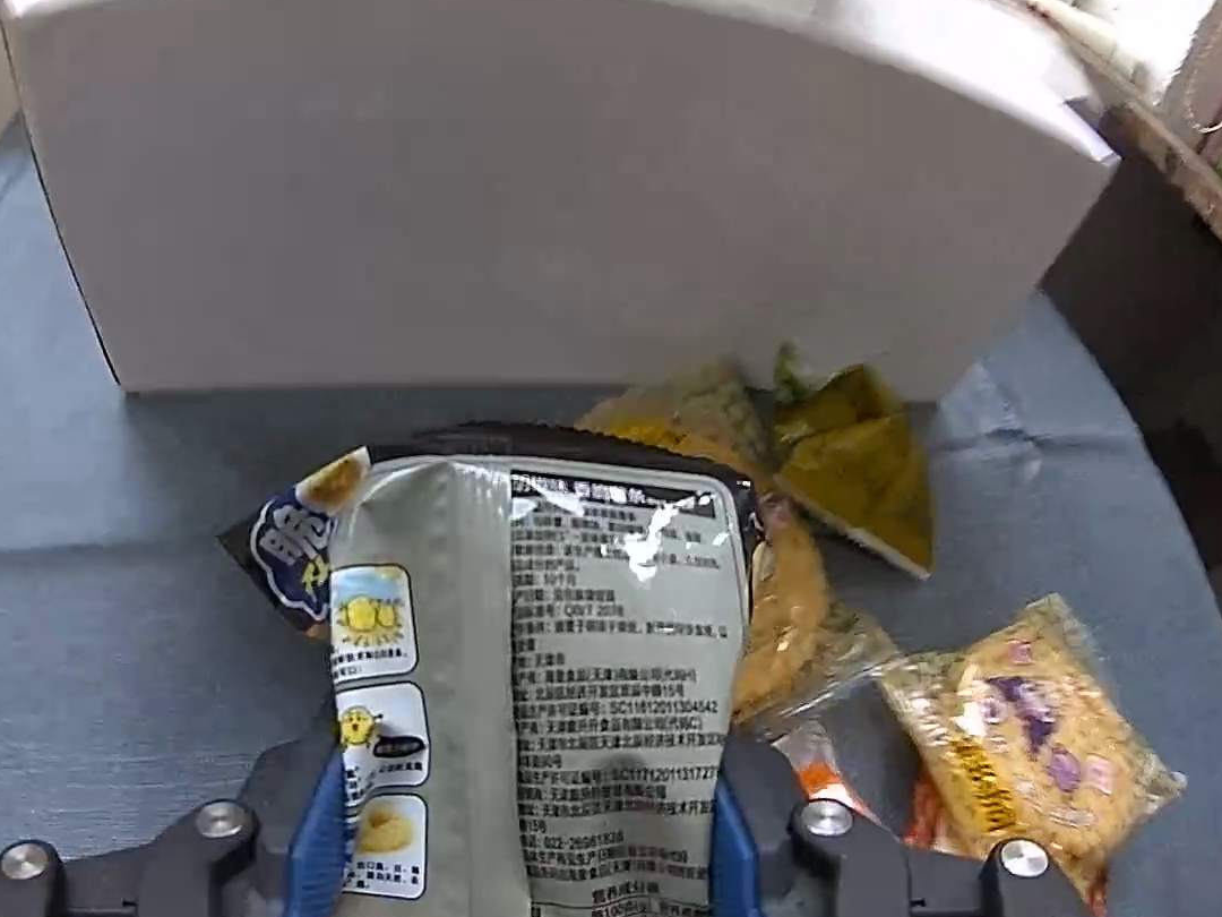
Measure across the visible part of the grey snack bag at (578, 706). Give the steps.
Actual span ~ 5.3 cm
Edges: (337, 710), (729, 704)
Apparent span = sqrt((729 - 337)**2 + (710 - 704)**2) = 392 px
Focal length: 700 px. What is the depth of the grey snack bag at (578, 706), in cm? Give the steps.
Depth = focal length * actual span / apparent span = 700 * 5.3 / 392 = 9.5 cm
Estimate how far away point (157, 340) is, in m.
0.17
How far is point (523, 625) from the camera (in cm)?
8.7
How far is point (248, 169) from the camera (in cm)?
12.7
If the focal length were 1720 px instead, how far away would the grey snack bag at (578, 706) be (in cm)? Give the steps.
Depth = focal length * actual span / apparent span = 1720 * 5.3 / 392 = 23.3 cm
